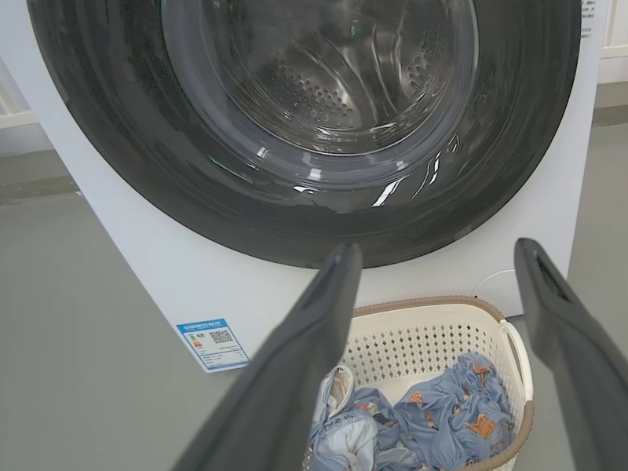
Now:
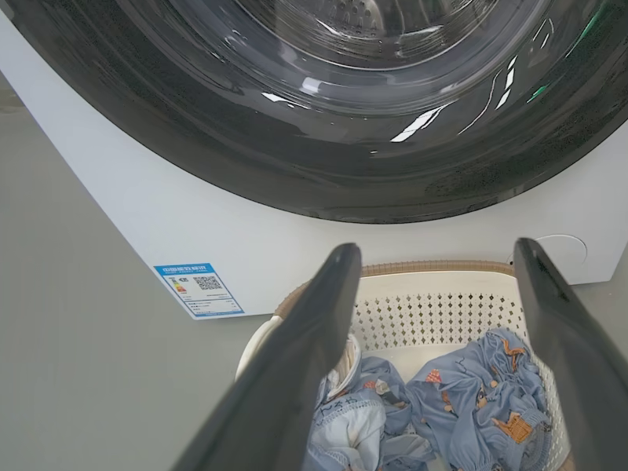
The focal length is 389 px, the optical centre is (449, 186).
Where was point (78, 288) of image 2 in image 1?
[96, 357]
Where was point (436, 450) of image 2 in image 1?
[422, 460]
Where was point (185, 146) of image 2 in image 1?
[214, 220]
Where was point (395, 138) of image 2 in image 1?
[374, 204]
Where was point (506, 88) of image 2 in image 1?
[447, 160]
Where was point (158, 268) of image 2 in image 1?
[179, 327]
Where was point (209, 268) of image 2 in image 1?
[223, 323]
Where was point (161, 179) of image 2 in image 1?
[189, 248]
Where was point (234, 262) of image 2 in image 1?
[243, 315]
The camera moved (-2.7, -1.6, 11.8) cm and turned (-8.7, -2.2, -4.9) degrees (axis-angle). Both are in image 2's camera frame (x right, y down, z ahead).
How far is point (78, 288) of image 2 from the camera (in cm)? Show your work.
In image 1: (96, 357)
Lens distortion: too large to triangulate
Depth by eye: about 56.5 cm
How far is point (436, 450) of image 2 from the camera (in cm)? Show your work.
In image 1: (422, 460)
Lens distortion: small
Without the rotation = (422, 460) rotated by (8.7, 2.2, 4.9) degrees = (420, 377)
Parallax in y = 377 - 450 = -73 px
Pixels from centre = 377 - 186 = 191 px
Depth = (focal length * move down - pixels from centre * move ahead) / parallax = (389 * (-1.6) - 191 * 11.8) / (-73) = (-622.4 - 2253.8) / (-73) = -2876.2 / (-73) = 39.4 cm
